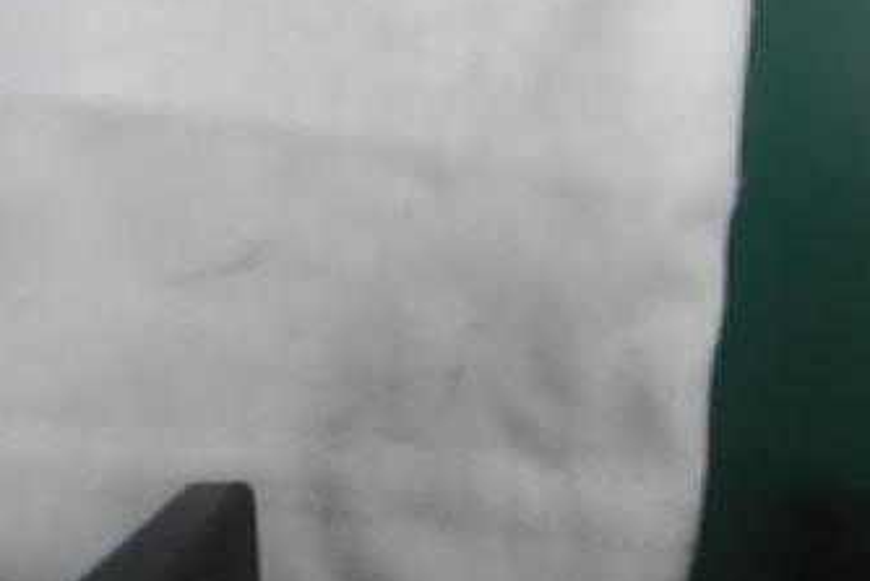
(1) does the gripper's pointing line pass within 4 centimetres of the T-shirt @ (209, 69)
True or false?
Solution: false
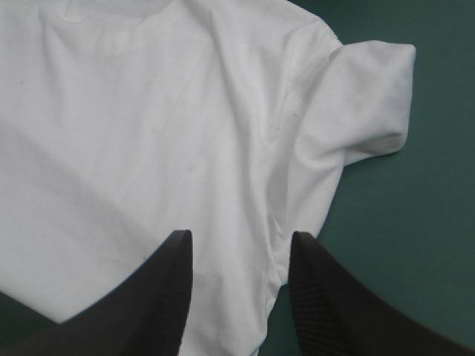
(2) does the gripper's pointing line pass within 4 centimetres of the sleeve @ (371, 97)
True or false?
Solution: false
